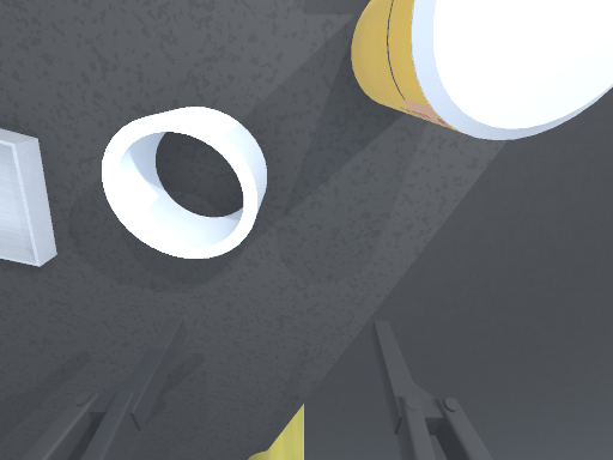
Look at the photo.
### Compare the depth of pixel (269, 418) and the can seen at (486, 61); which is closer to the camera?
The can seen at (486, 61)

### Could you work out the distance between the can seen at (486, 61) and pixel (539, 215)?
Roughly 59.9 inches

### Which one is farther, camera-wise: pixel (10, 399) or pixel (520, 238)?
Pixel (520, 238)

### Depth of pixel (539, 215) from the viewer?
Roughly 48.6 inches

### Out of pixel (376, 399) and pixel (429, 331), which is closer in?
Pixel (429, 331)

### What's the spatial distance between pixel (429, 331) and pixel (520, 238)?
Roughly 26.6 inches

